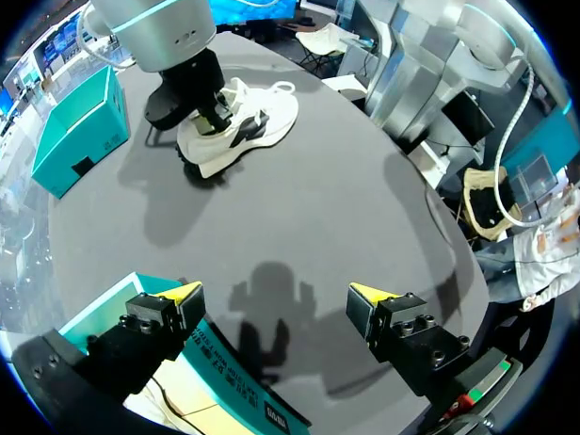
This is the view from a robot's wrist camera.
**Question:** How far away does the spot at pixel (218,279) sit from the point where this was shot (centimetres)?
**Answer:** Roughly 30.0 cm.

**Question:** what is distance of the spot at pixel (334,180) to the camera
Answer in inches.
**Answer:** Roughly 15.9 in.

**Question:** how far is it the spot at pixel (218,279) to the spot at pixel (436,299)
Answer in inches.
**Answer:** Roughly 18.4 in.

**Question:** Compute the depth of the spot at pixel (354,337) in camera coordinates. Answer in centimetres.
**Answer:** Roughly 29.6 cm.

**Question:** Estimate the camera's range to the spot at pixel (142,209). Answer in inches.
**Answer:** Roughly 12.4 in.

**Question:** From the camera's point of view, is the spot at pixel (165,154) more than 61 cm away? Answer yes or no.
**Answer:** No.

